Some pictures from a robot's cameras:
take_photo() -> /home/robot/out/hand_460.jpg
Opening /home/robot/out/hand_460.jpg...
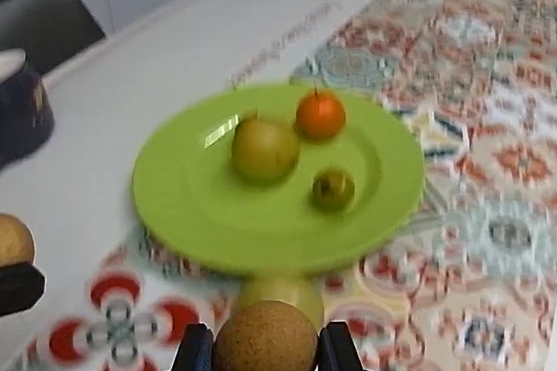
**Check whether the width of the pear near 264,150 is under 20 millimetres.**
No.

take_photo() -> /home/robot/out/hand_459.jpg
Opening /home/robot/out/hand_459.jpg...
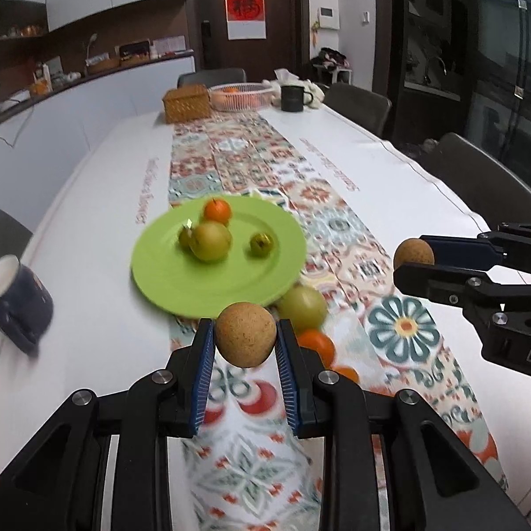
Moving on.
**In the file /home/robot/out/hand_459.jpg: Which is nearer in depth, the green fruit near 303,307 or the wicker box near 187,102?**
The green fruit is the nearer one.

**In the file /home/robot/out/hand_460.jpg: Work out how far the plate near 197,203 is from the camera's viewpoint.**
Looks like 346 millimetres.

